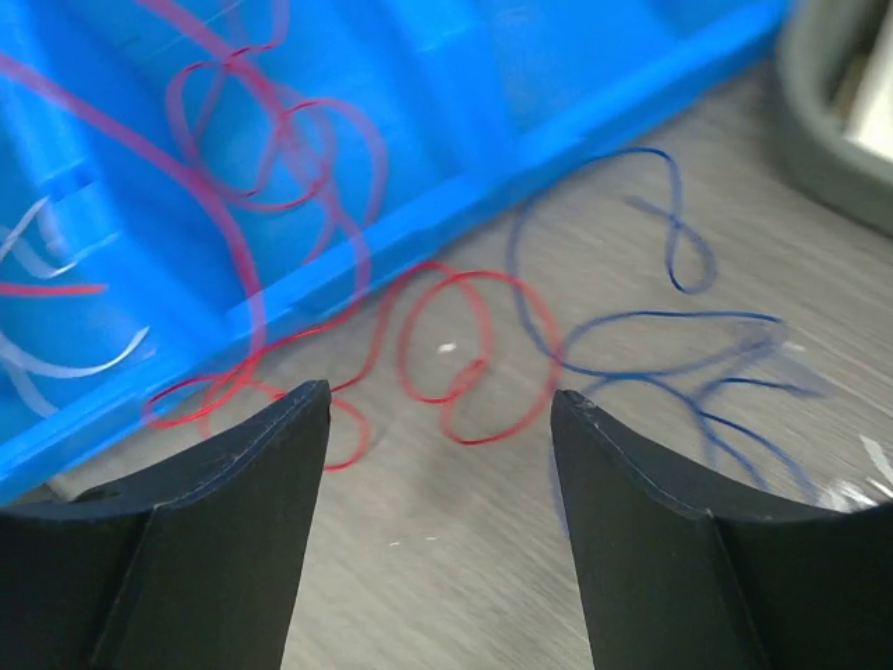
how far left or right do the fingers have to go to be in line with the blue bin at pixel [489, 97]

1.8 cm to the right.

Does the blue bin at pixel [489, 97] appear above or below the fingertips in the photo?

Above.

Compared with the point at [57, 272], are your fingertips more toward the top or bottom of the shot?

Bottom.

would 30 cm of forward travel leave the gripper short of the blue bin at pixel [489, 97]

No.

